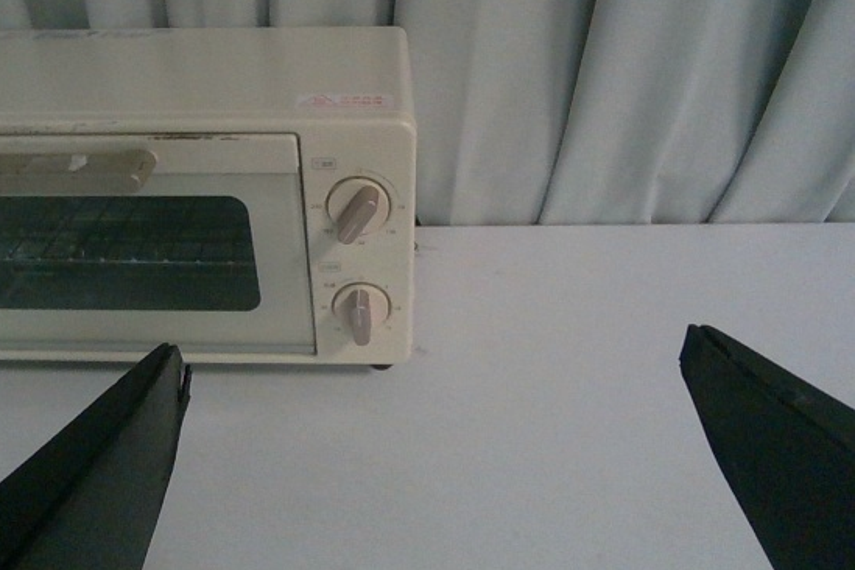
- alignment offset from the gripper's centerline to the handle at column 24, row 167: 18.4 centimeters to the left, 7.4 centimeters down
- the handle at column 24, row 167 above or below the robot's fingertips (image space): above
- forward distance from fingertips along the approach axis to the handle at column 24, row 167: 21.6 centimeters
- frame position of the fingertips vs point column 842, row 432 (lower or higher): higher
